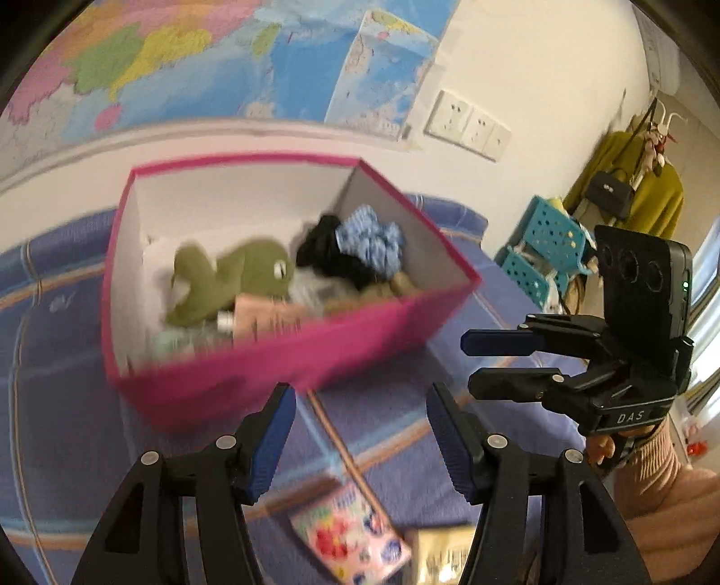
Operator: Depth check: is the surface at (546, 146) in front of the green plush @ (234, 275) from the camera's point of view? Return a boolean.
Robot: False
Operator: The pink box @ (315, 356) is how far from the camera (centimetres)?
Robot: 17.6 centimetres
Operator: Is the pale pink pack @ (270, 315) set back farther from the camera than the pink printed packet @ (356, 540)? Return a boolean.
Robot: True
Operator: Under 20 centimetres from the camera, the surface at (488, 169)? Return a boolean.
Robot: False
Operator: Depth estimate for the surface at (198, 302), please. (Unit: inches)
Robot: 7.8 inches
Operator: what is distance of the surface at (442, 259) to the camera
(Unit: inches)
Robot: 10.9 inches
